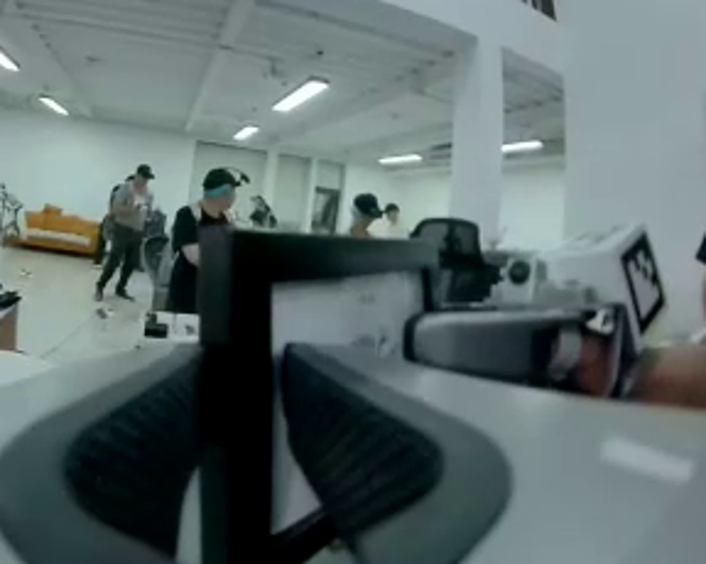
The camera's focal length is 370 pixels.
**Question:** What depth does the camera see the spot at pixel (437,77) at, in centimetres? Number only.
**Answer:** 315.7

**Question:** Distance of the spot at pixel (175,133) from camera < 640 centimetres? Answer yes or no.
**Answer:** yes

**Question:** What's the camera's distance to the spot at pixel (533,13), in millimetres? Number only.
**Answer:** 2347

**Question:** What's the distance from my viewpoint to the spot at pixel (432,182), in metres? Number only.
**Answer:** 5.929

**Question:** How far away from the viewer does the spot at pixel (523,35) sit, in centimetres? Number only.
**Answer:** 231.5

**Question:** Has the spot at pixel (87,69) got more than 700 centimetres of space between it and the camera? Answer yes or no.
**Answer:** no

